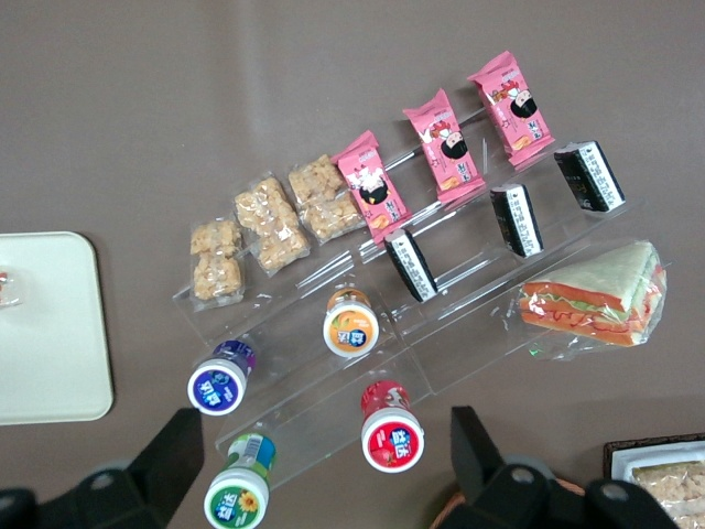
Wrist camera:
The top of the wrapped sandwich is 25.2 centimeters above the table.
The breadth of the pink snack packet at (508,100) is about 5.0 centimeters.
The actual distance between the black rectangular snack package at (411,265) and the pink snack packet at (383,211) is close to 9.7 centimeters.
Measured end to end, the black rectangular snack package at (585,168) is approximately 8.0 centimeters.
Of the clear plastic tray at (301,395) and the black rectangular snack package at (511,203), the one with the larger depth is the clear plastic tray.
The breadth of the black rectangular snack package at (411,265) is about 2.8 centimeters.
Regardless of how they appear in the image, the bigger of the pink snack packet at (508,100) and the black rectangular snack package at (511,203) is the pink snack packet.
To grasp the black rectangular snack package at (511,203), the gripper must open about 3.7 centimeters.
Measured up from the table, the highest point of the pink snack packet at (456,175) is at 6.4 centimeters.
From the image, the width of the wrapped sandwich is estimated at 12.2 centimeters.
